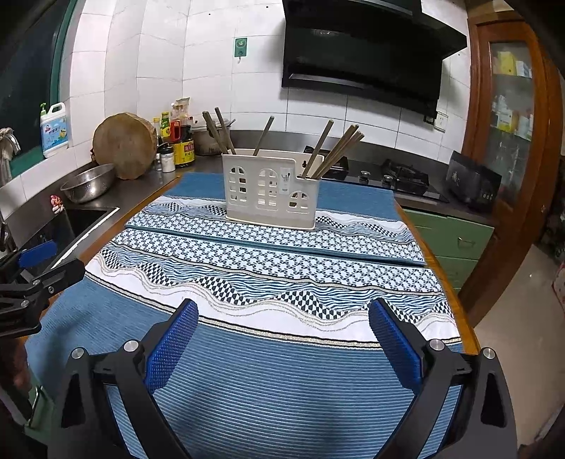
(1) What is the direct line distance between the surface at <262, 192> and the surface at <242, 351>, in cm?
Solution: 28.7 centimeters
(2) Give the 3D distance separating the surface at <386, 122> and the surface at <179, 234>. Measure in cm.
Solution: 120.9 centimeters
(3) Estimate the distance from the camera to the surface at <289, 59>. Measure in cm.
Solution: 82.6 centimeters
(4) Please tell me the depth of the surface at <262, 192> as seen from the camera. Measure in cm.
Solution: 41.1 centimeters
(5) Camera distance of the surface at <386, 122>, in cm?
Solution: 100.8 centimeters
